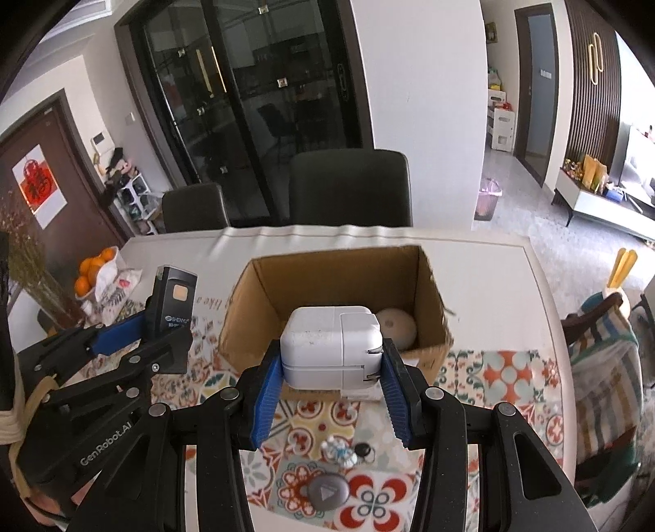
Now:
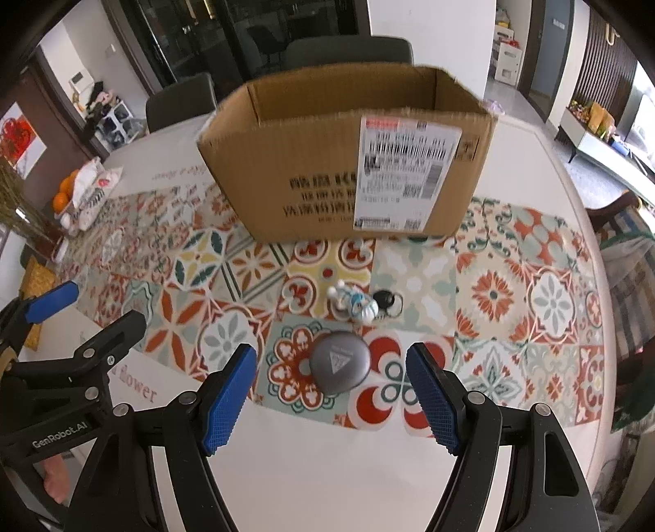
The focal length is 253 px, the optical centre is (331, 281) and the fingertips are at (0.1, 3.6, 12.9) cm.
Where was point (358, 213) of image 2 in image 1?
[344, 394]
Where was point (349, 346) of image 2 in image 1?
[334, 484]
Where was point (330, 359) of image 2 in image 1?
[321, 491]
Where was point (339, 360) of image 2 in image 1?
[326, 493]
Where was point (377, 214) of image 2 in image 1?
[359, 393]
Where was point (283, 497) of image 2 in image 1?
out of view
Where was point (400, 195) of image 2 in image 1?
[375, 387]
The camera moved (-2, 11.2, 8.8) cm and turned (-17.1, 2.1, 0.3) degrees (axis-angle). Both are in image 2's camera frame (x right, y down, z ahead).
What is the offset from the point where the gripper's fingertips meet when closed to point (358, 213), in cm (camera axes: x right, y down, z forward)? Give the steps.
In image 1: (344, 394)
Lens distortion: too large to triangulate
Depth ≈ 23.3 cm
Right of the camera ≈ 2.6 cm
Down from the camera ≈ -6.5 cm
From the fingertips = (right, down, depth) − fingertips = (2.6, -6.5, 23.3) − (0.1, 3.6, 12.9) = (2.5, -10.1, 10.4) cm
Between the fingers? no
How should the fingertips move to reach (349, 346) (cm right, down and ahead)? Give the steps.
In image 1: (334, 484)
Lens distortion: too large to triangulate
Depth ≈ 20.9 cm
Right of the camera ≈ 1.6 cm
Down from the camera ≈ 5.5 cm
From the fingertips = (right, down, depth) − fingertips = (1.6, 5.5, 20.9) − (0.1, 3.6, 12.9) = (1.5, 1.9, 8.0) cm
Between the fingers? no
